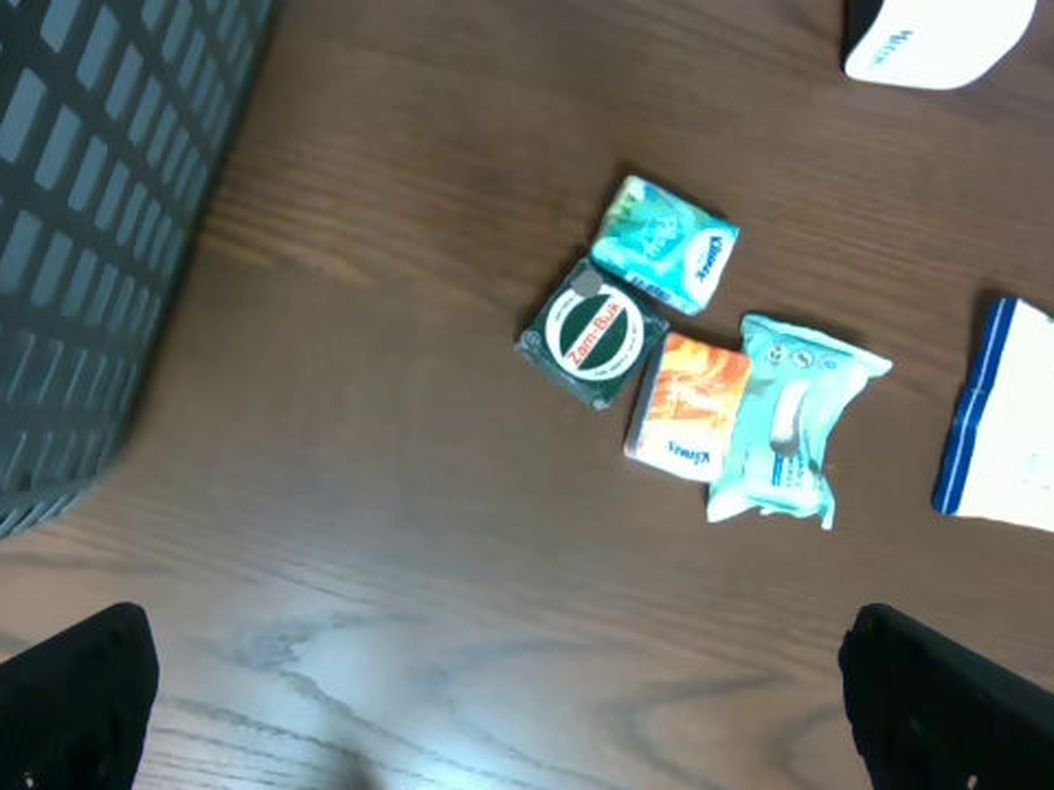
- To get to the pale mint soft plastic packet at [811, 371], must the green packet at [591, 336] move right or left in the picture?
= right
- Is the gripper opening of 100 mm too narrow to fit around the green packet at [591, 336]? Answer yes or no.
= no
